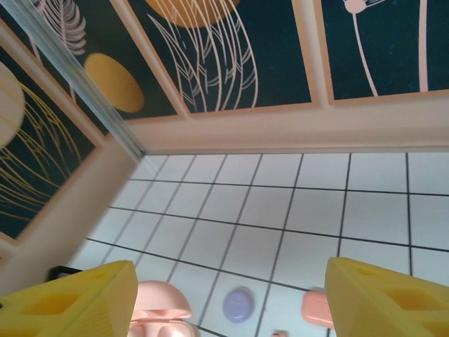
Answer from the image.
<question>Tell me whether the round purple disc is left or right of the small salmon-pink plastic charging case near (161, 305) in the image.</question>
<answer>right</answer>
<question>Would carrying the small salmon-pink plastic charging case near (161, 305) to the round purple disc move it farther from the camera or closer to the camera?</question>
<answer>farther</answer>
